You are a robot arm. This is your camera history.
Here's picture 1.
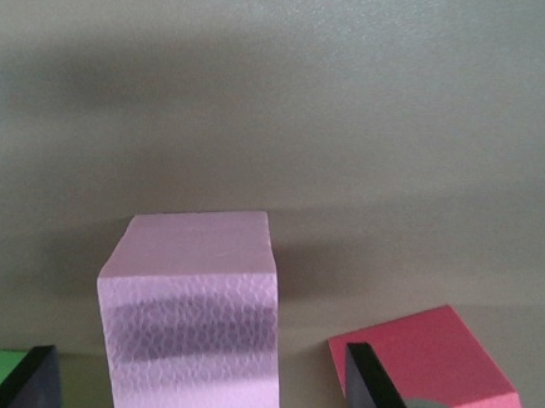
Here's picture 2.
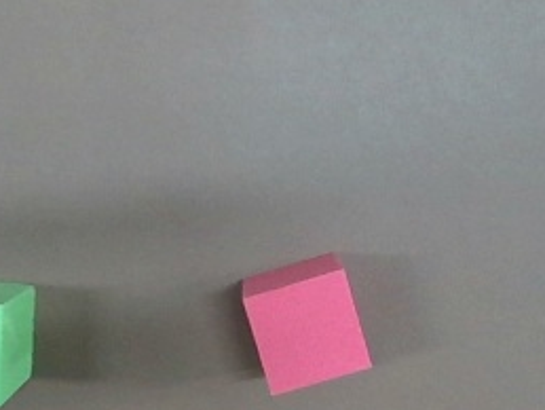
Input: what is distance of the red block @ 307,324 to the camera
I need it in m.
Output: roughly 0.466 meters
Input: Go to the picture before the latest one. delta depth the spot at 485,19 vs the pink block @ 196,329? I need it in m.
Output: roughly 0.032 meters
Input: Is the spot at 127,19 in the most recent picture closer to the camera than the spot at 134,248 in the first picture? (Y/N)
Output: N
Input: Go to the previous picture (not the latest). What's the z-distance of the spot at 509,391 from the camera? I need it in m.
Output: roughly 0.187 meters
